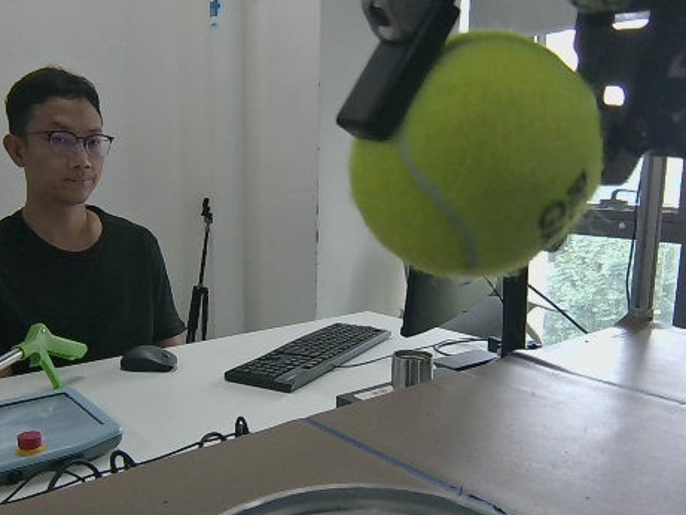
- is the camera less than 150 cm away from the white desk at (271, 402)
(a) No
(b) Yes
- b
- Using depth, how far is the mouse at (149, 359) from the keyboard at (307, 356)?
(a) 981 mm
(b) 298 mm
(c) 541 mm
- b
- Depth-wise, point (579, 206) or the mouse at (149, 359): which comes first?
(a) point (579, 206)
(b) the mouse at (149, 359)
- a
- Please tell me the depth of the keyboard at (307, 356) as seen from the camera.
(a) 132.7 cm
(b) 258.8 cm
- a
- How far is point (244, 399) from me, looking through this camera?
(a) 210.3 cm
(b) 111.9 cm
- b
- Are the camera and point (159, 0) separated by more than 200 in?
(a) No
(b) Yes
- a
